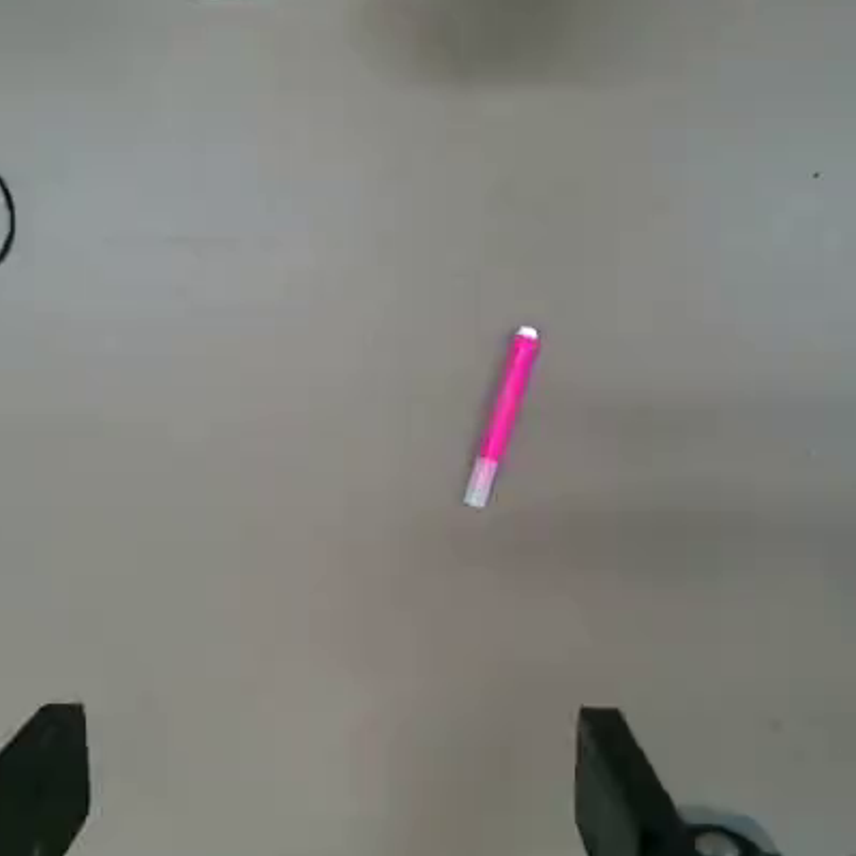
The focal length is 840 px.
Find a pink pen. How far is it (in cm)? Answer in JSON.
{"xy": [528, 340], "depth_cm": 58.2}
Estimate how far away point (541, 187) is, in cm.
57.4
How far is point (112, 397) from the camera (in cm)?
60.9
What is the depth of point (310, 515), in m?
0.62
